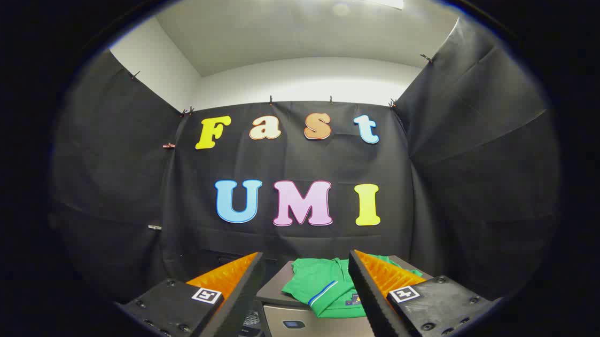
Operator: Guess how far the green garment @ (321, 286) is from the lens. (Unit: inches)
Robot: about 11.7 inches
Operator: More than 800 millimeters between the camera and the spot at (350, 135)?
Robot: yes
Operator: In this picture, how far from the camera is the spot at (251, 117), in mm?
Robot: about 1304 millimeters
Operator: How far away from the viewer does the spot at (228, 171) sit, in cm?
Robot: about 111.5 centimeters
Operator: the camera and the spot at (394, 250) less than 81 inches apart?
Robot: yes
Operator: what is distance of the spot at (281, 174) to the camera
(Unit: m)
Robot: about 1.106 meters
